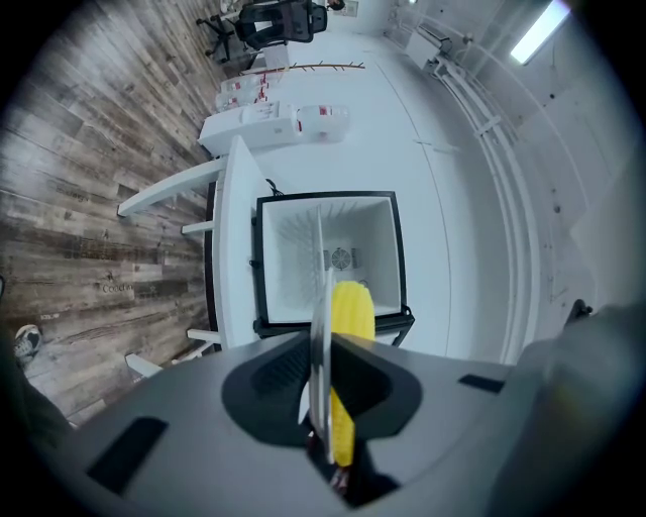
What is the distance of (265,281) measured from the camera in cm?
44.2

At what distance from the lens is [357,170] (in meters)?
1.168

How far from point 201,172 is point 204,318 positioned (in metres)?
1.142

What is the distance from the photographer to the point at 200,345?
0.873 m

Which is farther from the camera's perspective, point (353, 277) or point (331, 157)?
point (331, 157)

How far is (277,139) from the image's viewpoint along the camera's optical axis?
3.650 feet

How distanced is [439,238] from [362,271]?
104.2cm

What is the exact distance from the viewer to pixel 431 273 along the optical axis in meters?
1.142

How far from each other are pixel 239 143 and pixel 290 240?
0.415 m

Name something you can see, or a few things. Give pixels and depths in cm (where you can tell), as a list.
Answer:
- corn (352,308)
- open small fridge (328,235): 66.7 cm
- white table (234,253): 35.7 cm

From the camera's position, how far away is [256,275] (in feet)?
1.469

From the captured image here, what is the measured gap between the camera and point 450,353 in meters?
1.123

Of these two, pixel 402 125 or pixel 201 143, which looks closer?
pixel 201 143

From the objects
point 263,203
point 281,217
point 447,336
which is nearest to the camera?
point 263,203

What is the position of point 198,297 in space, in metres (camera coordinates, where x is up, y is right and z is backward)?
(-0.303, -0.975, -0.984)

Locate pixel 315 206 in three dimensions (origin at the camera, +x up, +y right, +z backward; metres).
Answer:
(0.180, -0.024, -0.505)

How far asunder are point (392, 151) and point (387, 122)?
442 millimetres

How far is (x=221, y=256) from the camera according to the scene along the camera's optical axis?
1.060 ft
